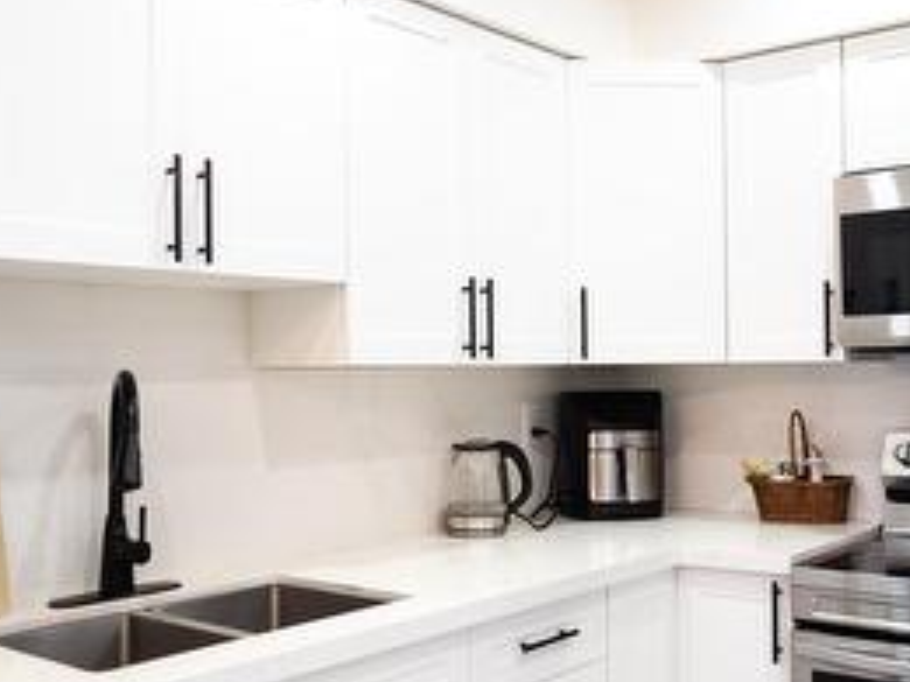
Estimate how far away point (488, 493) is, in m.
2.71
